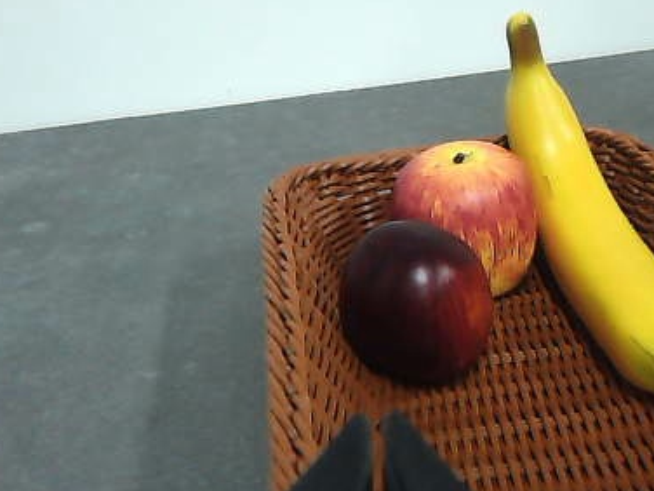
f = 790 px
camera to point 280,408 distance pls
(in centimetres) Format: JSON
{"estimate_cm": 24.7}
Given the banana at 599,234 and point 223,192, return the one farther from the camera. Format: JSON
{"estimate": "point 223,192"}
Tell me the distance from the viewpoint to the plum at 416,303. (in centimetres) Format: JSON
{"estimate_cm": 30.2}
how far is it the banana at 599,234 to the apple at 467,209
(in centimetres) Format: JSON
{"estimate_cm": 5.8}
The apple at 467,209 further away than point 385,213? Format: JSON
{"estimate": false}
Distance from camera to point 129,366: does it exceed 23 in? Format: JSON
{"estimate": false}
